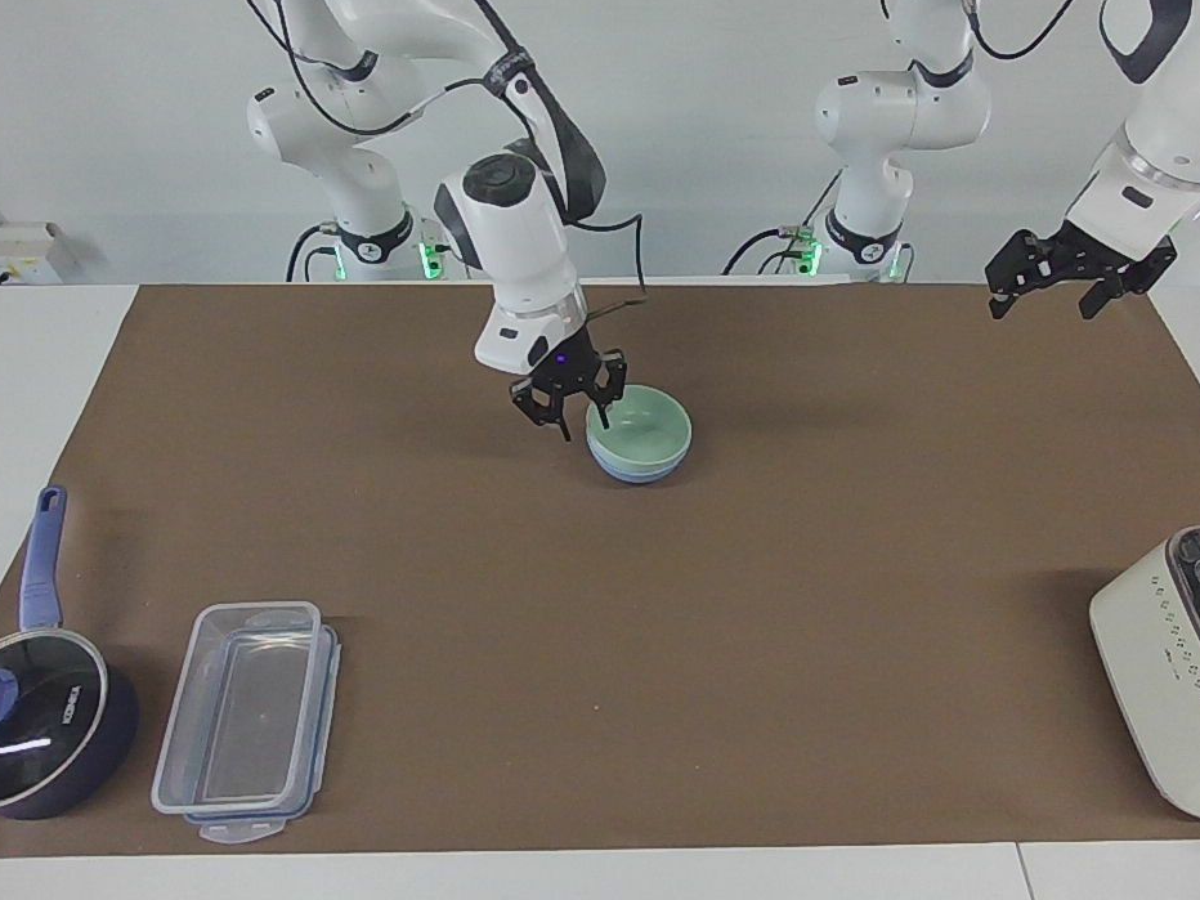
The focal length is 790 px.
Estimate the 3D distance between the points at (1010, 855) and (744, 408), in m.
0.599
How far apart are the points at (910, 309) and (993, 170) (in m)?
0.867
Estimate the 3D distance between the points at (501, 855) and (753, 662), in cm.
33.4
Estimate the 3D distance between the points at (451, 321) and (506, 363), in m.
0.452
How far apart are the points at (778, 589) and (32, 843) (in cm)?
81.5
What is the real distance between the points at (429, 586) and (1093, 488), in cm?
86.7
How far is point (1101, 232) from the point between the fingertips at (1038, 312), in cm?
20.1
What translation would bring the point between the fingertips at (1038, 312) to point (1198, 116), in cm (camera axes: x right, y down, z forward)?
-2.1, -9.4, -24.5
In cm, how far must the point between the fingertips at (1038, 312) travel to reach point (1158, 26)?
28.4
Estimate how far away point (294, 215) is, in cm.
186.1
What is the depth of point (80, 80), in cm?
158.1
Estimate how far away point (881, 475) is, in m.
1.048
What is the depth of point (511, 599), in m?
0.939
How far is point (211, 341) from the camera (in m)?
1.163
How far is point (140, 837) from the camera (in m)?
0.783
